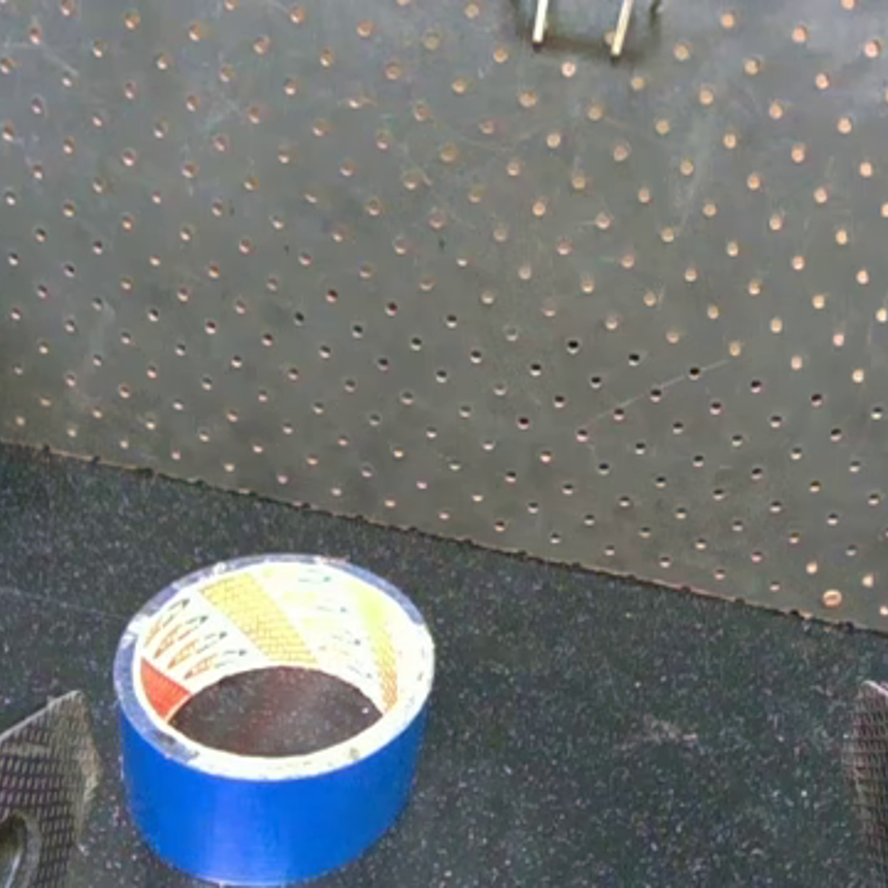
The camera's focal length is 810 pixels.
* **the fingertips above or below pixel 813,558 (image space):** below
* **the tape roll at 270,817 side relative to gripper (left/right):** left
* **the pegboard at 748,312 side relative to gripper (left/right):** right
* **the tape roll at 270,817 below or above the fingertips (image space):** below
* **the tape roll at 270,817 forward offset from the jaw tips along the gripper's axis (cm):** 6.6
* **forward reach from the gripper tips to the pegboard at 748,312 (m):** 0.235
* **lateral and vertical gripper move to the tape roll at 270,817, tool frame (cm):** left by 5.5 and down by 11.1
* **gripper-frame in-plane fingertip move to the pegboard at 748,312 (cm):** right by 10.4 and down by 2.8
